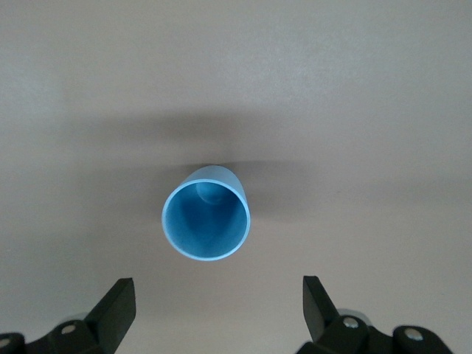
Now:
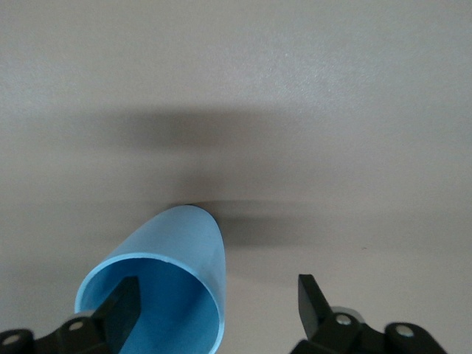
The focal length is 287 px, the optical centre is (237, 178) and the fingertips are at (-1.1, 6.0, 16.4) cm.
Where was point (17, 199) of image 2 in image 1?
[92, 167]
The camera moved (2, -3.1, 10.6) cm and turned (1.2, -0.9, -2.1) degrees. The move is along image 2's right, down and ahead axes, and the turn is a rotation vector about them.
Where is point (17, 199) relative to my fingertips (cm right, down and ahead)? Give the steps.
In image 1: (92, 167)
Lens distortion: small
Corrected for the turn = (92, 167) rotated by (-1.2, 0.9, 2.1) degrees = (98, 168)
Shift in x = 98 - 17 = 81 px
Pixels from centre = 98 - 237 = -139 px
Depth = (focal length * move right - pixels from centre * move ahead) / shift = (287 * 2 - (-139) * 10.6) / 81 = (574 - (-1473.4)) / 81 = 2047.4 / 81 = 25.3 cm
Right of the camera: about -19.8 cm
Down from the camera: about 1.9 cm
Offset = (right, down, depth) - fingertips = (-19.8, 1.9, 25.3) - (-1.1, 6.0, 16.4) = (-18.7, -4.1, 8.9) cm
Is that point where the fingertips would close? no
